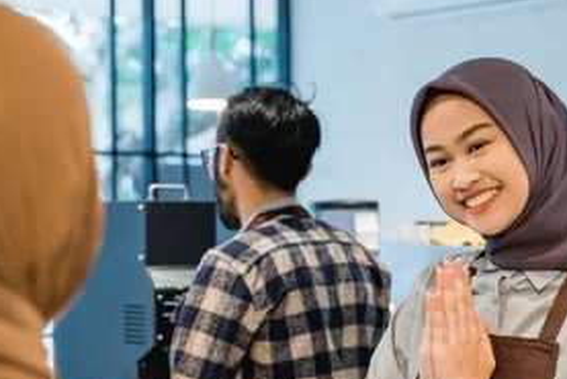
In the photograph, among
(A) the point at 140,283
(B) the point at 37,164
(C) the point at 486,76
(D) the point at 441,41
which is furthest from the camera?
(D) the point at 441,41

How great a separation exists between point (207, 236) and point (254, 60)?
16.9ft

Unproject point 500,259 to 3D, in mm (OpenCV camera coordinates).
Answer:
(329, 105, 2216)

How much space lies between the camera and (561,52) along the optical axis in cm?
795

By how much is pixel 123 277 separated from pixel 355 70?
15.8 ft

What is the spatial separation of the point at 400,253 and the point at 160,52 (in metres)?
2.54

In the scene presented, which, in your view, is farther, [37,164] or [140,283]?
[140,283]

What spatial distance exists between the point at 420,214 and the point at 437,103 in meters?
6.55

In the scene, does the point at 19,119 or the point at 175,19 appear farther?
the point at 175,19

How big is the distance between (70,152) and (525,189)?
134 centimetres

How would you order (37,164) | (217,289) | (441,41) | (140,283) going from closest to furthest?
(37,164), (217,289), (140,283), (441,41)

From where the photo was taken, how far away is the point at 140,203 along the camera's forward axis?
478 centimetres

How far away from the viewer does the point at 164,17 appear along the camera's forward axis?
31.6 ft

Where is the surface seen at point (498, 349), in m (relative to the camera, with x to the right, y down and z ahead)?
(0.31, 0.23, 2.14)

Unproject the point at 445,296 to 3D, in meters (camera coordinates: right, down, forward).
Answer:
(0.24, 0.16, 2.14)

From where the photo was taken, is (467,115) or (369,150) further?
(369,150)

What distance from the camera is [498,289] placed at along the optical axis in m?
2.23

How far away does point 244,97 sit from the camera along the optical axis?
121 inches

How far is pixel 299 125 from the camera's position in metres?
3.04

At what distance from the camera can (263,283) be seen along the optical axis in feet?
9.52

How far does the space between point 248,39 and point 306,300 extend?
7.10 meters

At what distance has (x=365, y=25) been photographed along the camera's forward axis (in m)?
9.31

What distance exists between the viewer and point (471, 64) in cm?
222
